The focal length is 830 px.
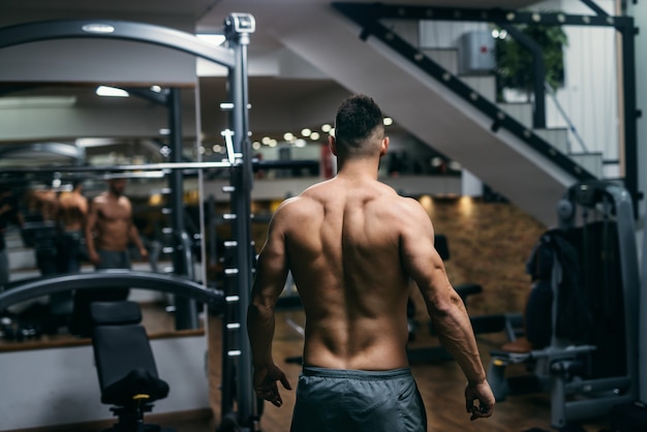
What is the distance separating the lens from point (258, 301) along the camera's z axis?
2.40m

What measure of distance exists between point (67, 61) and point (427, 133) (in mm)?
2698

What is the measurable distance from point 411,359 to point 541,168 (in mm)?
1794

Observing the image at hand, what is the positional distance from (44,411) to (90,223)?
2333 mm

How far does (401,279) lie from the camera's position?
2.30 m

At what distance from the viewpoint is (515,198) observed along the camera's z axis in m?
6.46

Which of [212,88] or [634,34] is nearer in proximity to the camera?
[634,34]

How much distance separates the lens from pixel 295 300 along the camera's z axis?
8188 mm

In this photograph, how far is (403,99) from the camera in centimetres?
591

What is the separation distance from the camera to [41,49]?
4762 mm

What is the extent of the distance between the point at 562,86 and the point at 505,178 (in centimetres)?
107

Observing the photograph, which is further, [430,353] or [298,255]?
[430,353]

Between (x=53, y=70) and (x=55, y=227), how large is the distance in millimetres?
3627

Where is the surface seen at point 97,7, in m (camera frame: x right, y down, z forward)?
(-1.35, -1.25, 4.95)

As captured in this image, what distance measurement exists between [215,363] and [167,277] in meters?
2.50

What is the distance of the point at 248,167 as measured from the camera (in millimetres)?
3975

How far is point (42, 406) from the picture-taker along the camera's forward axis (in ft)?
15.4

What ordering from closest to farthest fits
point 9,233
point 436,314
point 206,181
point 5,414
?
point 436,314
point 5,414
point 9,233
point 206,181

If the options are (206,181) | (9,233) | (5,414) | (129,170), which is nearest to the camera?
(129,170)

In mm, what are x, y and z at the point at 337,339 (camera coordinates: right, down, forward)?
(39, 345, 2311)

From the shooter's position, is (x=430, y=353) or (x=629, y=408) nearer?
(x=629, y=408)

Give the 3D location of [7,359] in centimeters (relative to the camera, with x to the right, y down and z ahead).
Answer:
(-177, 80, 464)

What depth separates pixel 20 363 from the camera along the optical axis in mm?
4668
